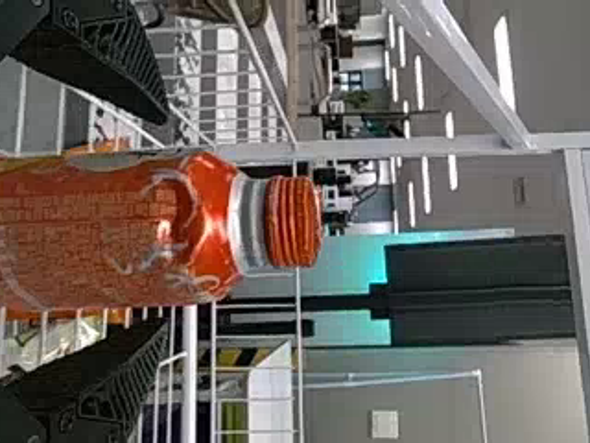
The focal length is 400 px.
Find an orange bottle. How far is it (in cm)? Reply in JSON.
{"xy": [129, 227], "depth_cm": 13.8}
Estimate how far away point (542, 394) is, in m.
1.818
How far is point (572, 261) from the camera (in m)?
0.351
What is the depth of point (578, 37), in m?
2.730
